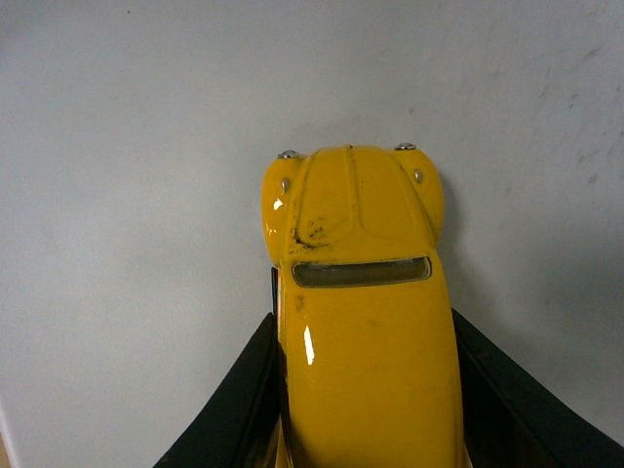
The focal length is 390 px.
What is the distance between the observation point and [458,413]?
7.4cm

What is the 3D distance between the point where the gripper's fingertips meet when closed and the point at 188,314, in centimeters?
4.7

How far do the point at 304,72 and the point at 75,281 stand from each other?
0.097 m

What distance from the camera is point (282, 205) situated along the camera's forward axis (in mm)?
93

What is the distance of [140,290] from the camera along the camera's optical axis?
0.385ft

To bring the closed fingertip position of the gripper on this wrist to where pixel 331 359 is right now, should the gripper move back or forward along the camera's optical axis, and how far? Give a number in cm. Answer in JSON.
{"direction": "back", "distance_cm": 2.5}

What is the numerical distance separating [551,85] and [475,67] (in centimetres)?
2.4

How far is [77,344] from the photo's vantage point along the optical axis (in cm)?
11.7

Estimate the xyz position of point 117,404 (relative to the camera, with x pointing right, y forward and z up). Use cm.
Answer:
(-5.8, 11.4, -4.9)

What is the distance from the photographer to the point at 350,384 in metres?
0.074

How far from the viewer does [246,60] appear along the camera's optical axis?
4.96 inches

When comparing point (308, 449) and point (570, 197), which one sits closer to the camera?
point (308, 449)

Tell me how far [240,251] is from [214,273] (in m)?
0.010

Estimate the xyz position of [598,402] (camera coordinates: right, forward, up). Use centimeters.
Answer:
(8.2, 11.1, -4.7)

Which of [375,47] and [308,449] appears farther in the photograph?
[375,47]

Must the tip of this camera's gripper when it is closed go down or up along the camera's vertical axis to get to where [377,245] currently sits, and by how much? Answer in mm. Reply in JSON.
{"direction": "up", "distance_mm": 21}

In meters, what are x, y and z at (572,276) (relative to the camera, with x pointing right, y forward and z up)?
(0.077, 0.114, -0.011)

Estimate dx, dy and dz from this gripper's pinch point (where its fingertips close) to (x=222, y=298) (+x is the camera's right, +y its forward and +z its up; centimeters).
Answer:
(-3.4, 1.5, 0.5)

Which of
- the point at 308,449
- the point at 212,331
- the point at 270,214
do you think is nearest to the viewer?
the point at 308,449

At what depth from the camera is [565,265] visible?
11.4 centimetres

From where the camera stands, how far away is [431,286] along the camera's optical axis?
0.082 metres

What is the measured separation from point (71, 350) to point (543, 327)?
0.463ft

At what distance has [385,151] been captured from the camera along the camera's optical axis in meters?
0.100

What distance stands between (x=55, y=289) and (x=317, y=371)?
0.304 feet

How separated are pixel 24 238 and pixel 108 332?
4.2cm

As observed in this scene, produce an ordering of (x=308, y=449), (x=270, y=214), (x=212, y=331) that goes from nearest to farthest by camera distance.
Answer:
(x=308, y=449) → (x=270, y=214) → (x=212, y=331)
